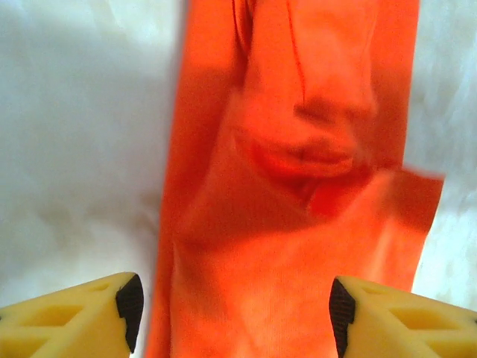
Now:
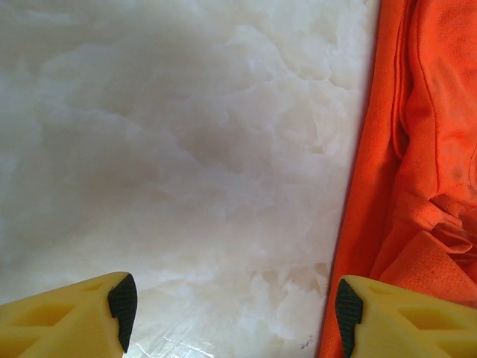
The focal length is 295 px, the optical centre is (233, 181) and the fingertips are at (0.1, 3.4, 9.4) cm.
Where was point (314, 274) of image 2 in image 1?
[138, 207]
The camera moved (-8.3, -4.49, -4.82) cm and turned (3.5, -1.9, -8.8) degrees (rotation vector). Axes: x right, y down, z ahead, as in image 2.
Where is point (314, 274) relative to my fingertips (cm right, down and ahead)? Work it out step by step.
In image 1: (138, 207)
Lens distortion: small
Corrected for the turn = (138, 207) rotated by (-3.5, 1.9, 8.8) degrees = (144, 211)
Shift in x = 144 - 314 = -170 px
Pixels from centre = 144 - 233 = -89 px
Depth = (focal length * move right - pixels from centre * move ahead) / shift = (295 * (-8.3) - (-89) * (-4.82)) / (-170) = (-2448.5 - 428.98) / (-170) = -2877.48 / (-170) = 16.9 cm
Right of the camera = (x - centre x) * depth / focal length = (314 - 233) * 16.9 / 295 = 4.6 cm
Down from the camera = (y - centre y) * depth / focal length = (274 - 181) * 16.9 / 295 = 5.3 cm
Offset = (right, down, depth) - fingertips = (4.6, 5.3, 16.9) - (0.1, 3.4, 9.4) = (4.5, 1.9, 7.5) cm
Between the fingers? no
